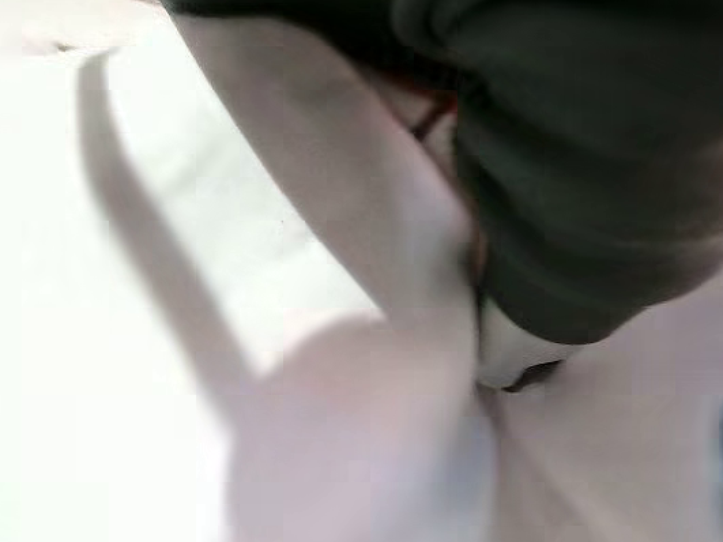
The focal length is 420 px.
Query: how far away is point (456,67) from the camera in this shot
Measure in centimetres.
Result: 6.6 centimetres
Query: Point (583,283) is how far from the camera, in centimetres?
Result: 6.1 centimetres
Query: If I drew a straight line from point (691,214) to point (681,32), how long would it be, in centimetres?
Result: 2.5 centimetres
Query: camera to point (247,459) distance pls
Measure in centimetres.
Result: 8.3 centimetres
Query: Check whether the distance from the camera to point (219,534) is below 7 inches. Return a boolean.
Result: True
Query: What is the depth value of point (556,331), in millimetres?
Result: 67 millimetres
